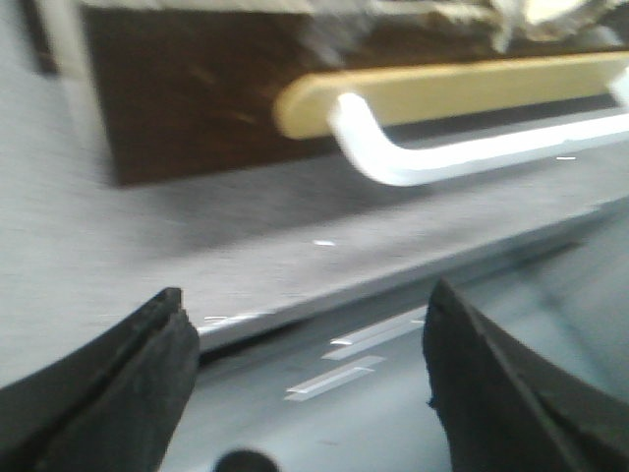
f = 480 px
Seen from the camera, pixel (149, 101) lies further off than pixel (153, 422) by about 4.2 cm.
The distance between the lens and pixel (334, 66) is 14.6 cm.
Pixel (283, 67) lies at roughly 13.9 cm from the camera.
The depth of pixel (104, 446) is 7.4 cm.
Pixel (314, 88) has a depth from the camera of 14.8 cm.
